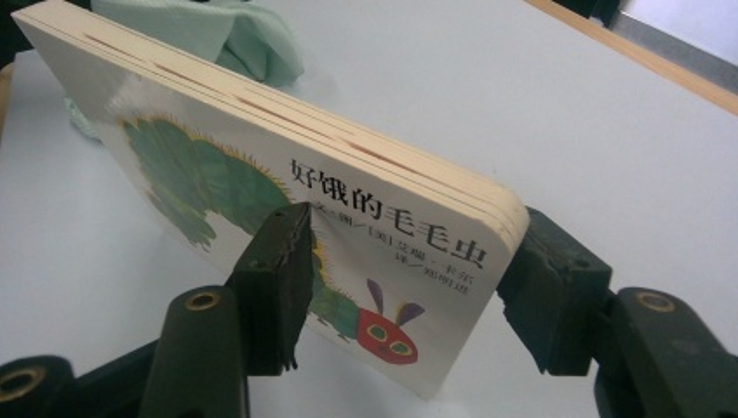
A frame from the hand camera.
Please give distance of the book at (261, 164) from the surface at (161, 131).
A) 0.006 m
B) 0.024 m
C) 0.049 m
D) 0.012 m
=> C) 0.049 m
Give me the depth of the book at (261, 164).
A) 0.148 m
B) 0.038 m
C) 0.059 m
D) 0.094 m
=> D) 0.094 m
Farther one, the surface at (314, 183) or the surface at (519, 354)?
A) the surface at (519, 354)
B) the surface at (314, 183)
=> A) the surface at (519, 354)
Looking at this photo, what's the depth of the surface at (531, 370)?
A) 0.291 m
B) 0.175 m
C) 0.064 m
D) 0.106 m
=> B) 0.175 m
